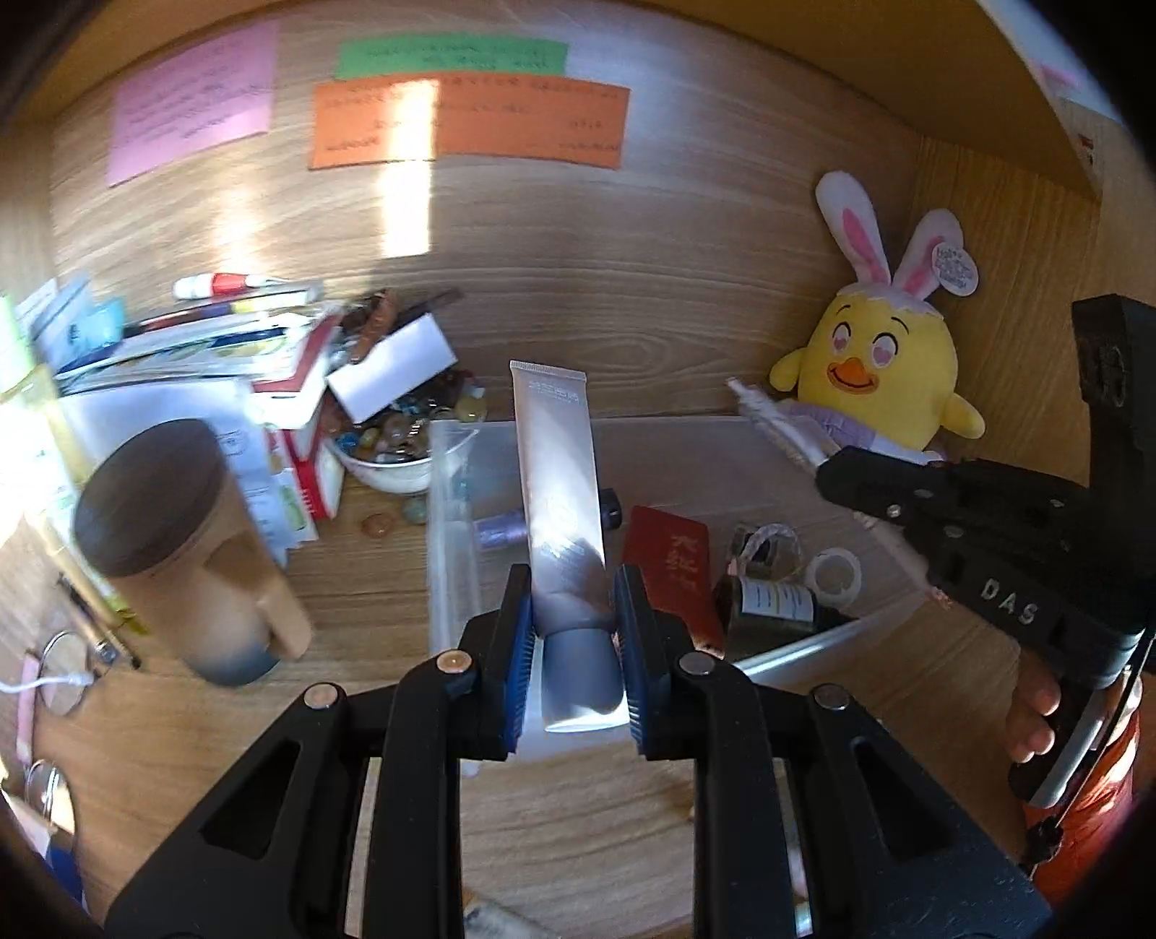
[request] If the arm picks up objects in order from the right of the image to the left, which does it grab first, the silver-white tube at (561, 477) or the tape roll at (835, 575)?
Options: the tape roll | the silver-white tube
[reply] the tape roll
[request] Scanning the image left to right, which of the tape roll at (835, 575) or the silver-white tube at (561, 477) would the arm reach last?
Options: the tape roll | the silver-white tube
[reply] the tape roll
